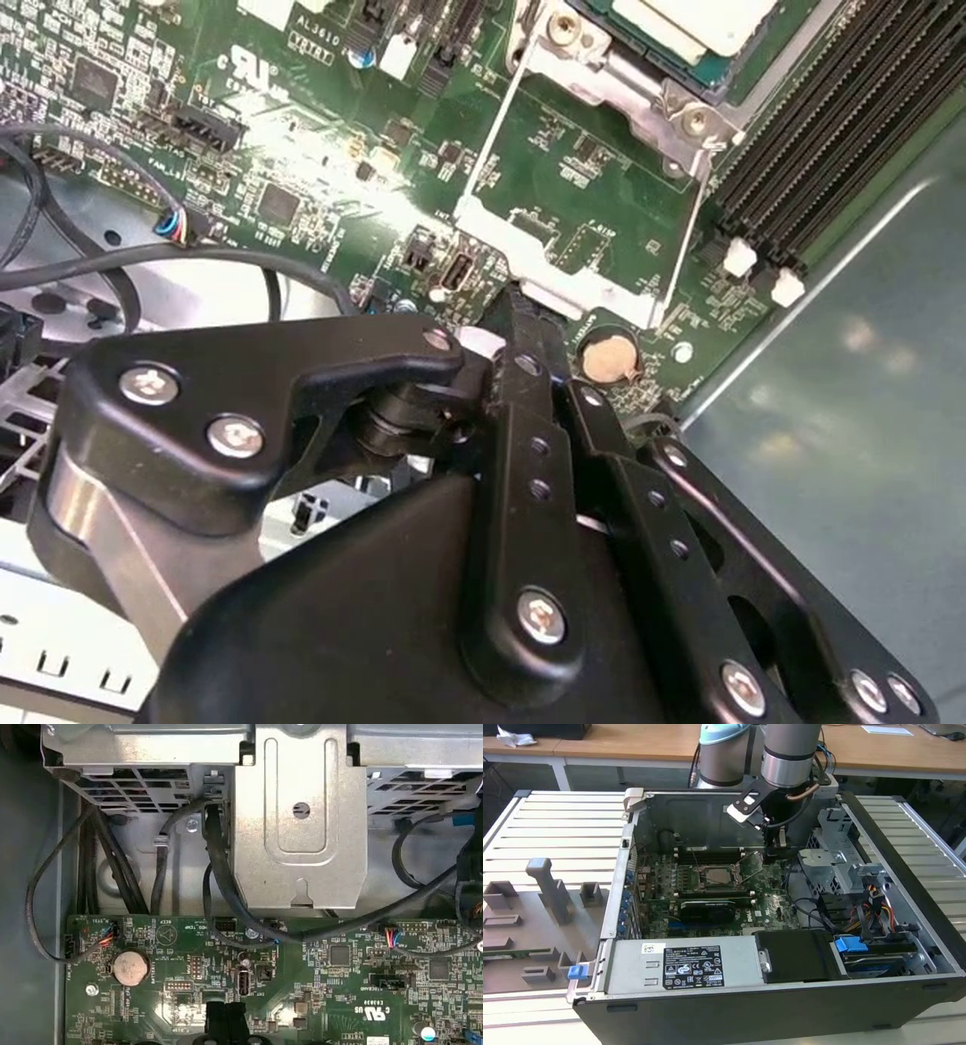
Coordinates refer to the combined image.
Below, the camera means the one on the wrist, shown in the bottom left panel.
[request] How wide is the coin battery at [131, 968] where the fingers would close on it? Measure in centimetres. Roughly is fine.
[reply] 2
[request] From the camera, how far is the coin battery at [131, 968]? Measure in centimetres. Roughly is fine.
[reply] 20
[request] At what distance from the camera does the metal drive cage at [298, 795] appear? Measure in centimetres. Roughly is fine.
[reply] 13
